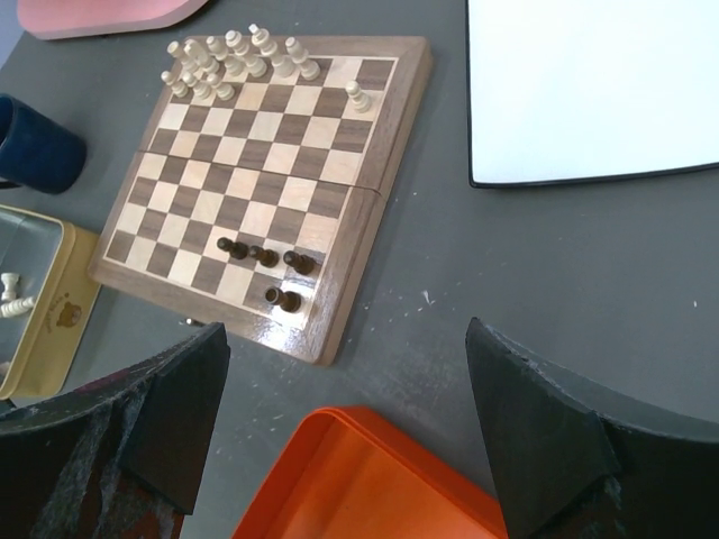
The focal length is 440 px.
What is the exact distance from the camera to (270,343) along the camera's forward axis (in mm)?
349

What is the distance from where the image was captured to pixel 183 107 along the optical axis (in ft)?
1.50

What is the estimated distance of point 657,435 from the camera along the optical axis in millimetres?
60

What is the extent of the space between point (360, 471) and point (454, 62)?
1.121ft

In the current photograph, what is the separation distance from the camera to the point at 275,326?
0.35 meters

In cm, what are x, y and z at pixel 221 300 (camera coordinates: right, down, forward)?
(-11.8, 2.3, 37.7)

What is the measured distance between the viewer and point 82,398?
0.08 metres

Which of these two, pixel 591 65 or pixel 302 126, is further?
pixel 302 126

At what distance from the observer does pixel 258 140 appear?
40.6 centimetres

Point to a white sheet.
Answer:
[595,91]

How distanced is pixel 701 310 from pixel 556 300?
0.08 meters

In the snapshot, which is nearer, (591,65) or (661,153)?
(661,153)

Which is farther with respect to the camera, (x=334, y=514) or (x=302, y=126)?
(x=302, y=126)

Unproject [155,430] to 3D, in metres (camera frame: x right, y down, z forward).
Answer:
(-0.044, 0.034, 0.093)

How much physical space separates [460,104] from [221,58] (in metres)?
0.23

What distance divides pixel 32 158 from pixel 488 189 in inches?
19.38

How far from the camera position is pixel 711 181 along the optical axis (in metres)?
0.28

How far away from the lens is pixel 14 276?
51.4 cm
